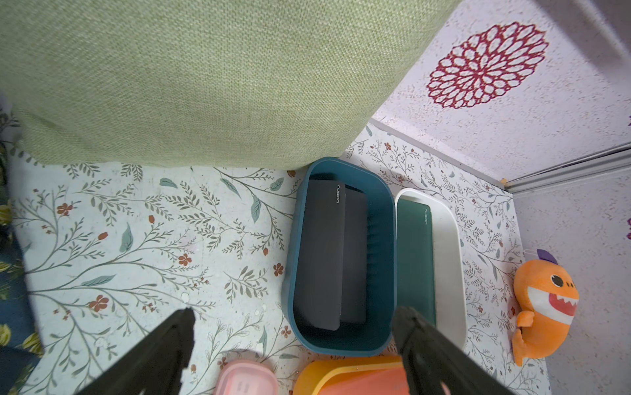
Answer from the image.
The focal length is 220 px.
> Looking at the gripper, is the green pillow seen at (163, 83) off to its left or its right?
A) left B) right
A
> Looking at the gripper, is the yellow bin seen at (323, 373) off to its left or its right?
A) left B) right
B
> Looking at the gripper, is the blue bin seen at (356, 340) off to its left or its right?
A) left B) right
B
> how much further does the gripper need to advance to be level with the green pillow
A) 4 inches B) 8 inches
A
> up or down, gripper frame, gripper line to the blue bin seen at (356, 340), how far
A) down: 8 inches B) up: 8 inches
A
> How far forward is the yellow bin seen at (323, 373), measured from the fingertips along where the gripper points?
A) 5 inches B) 3 inches
B
> Would moving the gripper 9 inches in its pointing direction leave it still before the blue bin seen at (356, 340)?
A) Yes B) No
B
